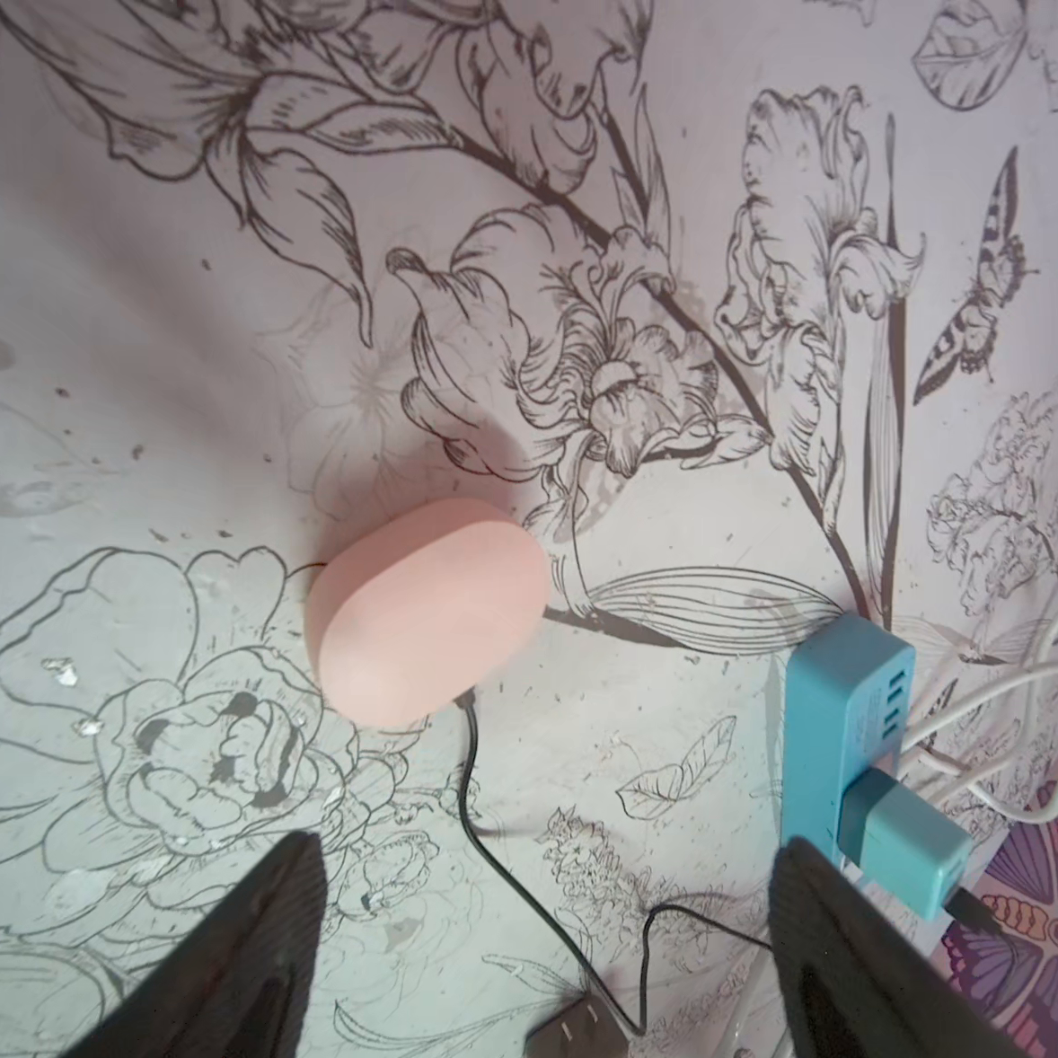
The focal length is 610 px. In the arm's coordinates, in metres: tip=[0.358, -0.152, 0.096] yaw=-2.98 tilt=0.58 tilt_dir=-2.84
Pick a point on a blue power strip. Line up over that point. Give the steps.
Blue power strip: at (851, 810)
Spot straight below the gripper: (412, 673)
Offset right in the image ~ 0.192 m
Offset up in the image ~ -0.134 m
Image right, in the arm's axes = (cos(yaw), sin(yaw)) = (cos(-2.98), sin(-2.98)) = (-0.987, -0.161)
Image up, in the arm's axes = (-sin(yaw), cos(yaw)) = (0.161, -0.987)
Move = offset right * image right + offset up * image up = 0.192 * (-0.987, -0.161) + (-0.134) * (0.161, -0.987) = (-0.211, 0.101) m
New position = tip + move = (0.358, -0.152) + (-0.211, 0.101) = (0.147, -0.051) m
Distance to move = sqrt((-0.211)**2 + 0.101**2) = 0.234 m
Lined up to begin with (within 0.02 m)? 0.234 >= 0.02, so no
